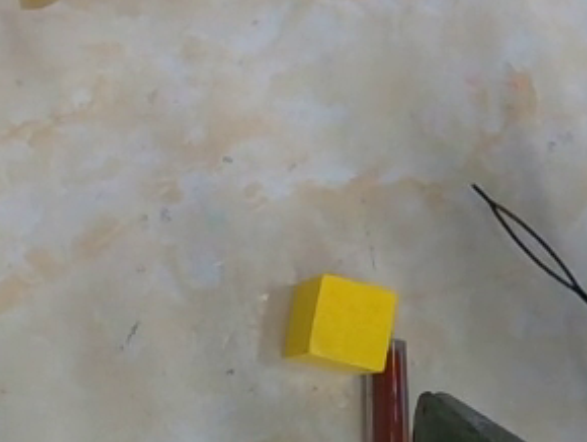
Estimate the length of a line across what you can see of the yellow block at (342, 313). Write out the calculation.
True size ≈ 2.6 cm
Edge pixels: (333, 367), (348, 281)
Size in pixels = √((348 - 333)² + (367 - 281)²) = 87 px
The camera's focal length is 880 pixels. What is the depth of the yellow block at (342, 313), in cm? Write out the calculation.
Depth = focal length · true size / size in pixels = 880 · 2.6 / 87 = 26.3 cm
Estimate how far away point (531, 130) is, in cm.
31.3
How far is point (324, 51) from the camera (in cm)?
30.0
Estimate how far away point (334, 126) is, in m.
0.297
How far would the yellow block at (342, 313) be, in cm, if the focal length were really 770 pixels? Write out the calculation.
Depth = focal length · true size / size in pixels = 770 · 2.6 / 87 = 23.0 cm
